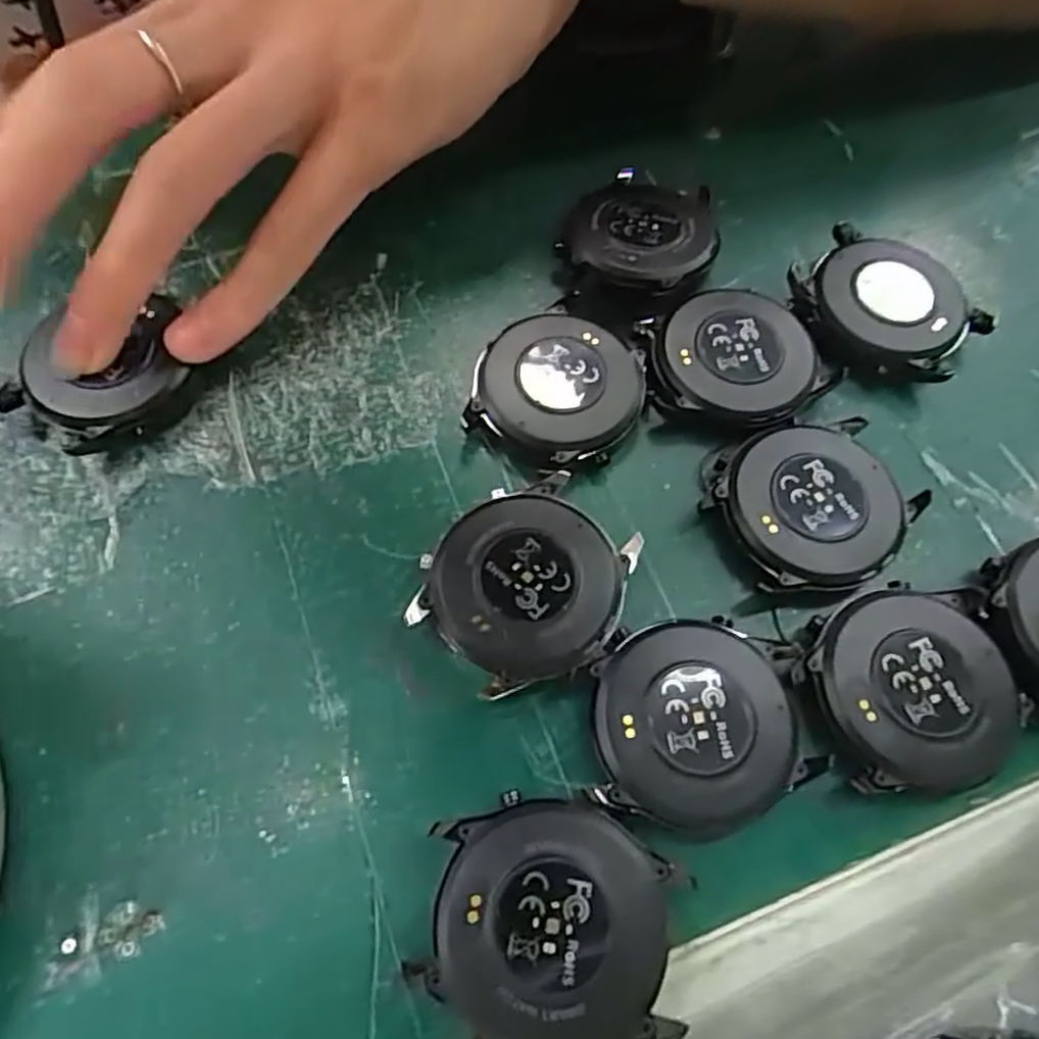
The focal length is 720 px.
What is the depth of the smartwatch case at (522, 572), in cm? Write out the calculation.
Endpoints: (640, 534), (485, 698)
Real size ≈ 5.4 cm
Size in the image = √((640 − 485)² + (698 − 534)²) = 226 px
Distance from the camera = focal length × real size ÷ size in the image = 720 × 5.4 ÷ 226 = 17.2 cm
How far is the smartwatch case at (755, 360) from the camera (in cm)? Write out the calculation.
Endpoints: (649, 369), (842, 371)
Real size ≈ 5.4 cm
Size in the image = √((842 − 649)² + (371 − 369)²) = 193 px
Distance from the camera = focal length × real size ÷ size in the image = 720 × 5.4 ÷ 193 = 20.1 cm
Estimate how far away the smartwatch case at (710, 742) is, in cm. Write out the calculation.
Endpoints: (597, 755), (826, 757)
Real size ≈ 5.1 cm
Size in the image = √((826 − 597)² + (757 − 755)²) = 229 px
Distance from the camera = focal length × real size ÷ size in the image = 720 × 5.1 ÷ 229 = 16.0 cm
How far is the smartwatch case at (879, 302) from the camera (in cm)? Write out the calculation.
Endpoints: (827, 251), (952, 377)
Real size ≈ 5.3 cm
Size in the image = √((952 − 827)² + (377 − 251)²) = 177 px
Distance from the camera = focal length × real size ÷ size in the image = 720 × 5.3 ÷ 177 = 21.6 cm
